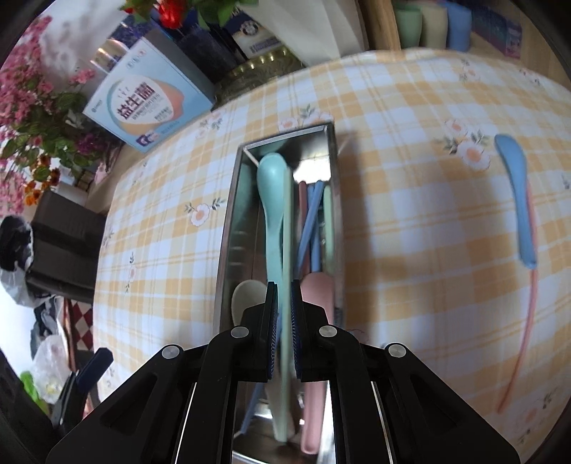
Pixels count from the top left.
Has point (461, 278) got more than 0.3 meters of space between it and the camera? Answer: No
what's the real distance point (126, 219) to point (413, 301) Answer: About 0.473 meters
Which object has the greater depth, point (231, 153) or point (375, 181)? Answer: Point (231, 153)
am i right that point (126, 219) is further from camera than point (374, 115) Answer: Yes
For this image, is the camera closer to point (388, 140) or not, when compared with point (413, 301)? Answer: No
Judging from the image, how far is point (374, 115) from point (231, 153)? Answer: About 0.184 meters
